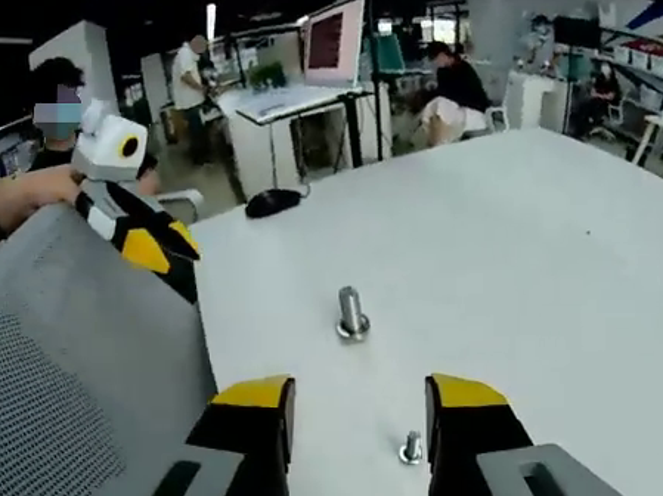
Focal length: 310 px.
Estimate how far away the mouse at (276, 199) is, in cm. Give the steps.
True size: about 11.1 cm
Edges: (246, 210), (299, 192)
Size in pixels = sqrt((299 - 246)^2 + (210 - 192)^2) = 56 px
Distance = focal length * true size / size in pixels = 310 * 11.1 / 56 = 61.4 cm
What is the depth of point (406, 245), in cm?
46.4
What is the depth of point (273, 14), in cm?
339.1
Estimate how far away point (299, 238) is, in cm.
51.5
